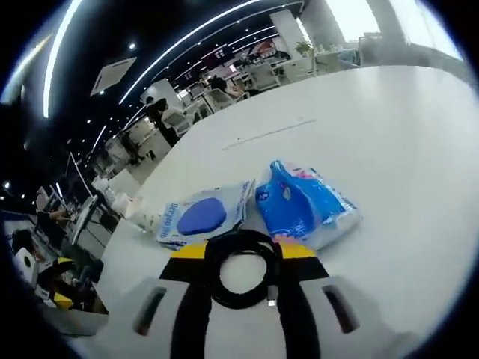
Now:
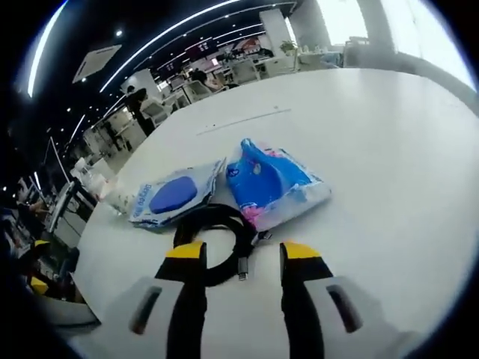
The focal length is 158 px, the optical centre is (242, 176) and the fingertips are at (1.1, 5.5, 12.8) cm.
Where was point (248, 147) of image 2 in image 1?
[277, 170]
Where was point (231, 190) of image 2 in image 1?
[261, 214]
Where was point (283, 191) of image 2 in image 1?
[315, 221]
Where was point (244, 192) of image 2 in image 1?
[275, 218]
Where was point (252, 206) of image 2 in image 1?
[283, 235]
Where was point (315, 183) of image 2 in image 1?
[347, 211]
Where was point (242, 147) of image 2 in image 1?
[272, 170]
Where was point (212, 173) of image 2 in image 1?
[241, 197]
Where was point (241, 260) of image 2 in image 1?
[270, 288]
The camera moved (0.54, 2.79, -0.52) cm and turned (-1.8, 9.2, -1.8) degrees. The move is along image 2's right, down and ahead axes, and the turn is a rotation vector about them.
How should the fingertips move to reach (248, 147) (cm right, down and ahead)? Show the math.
Same point in image 1: (277, 170)
Lens distortion: small
Corrected for the turn = (277, 170) rotated by (1.8, -9.2, 1.8) degrees = (251, 166)
Disparity in y = 166 - 147 = 19 px
Pixels from centre = 166 - 176 = -10 px
Depth = (focal length * move down - pixels from centre * move ahead) / disparity = (158 * 2.79 - (-10) * (-0.52)) / 19 = (440.82 - 5.2) / 19 = 435.62 / 19 = 22.9 cm
Right of the camera = (x - centre x) * depth / focal length = (248 - 242) * 22.9 / 158 = 0.9 cm
Down from the camera = (y - centre y) * depth / focal length = (147 - 176) * 22.9 / 158 = -4.2 cm
Offset = (right, down, depth) - fingertips = (0.9, -4.2, 22.9) - (1.1, 5.5, 12.8) = (-0.2, -9.7, 10.1) cm
Would the fingertips close on that exact spot? no
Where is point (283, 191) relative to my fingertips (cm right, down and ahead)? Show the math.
Same point in image 1: (315, 221)
Lens distortion: too large to triangulate
Depth ≈ 16.4 cm
Right of the camera = (x - centre x) * depth / focal length = (283 - 242) * 16.4 / 158 = 4.3 cm
Down from the camera = (y - centre y) * depth / focal length = (191 - 176) * 16.4 / 158 = 1.6 cm
Offset = (right, down, depth) - fingertips = (4.3, 1.6, 16.4) - (1.1, 5.5, 12.8) = (3.2, -3.9, 3.6) cm
Would the fingertips close on that exact spot? no
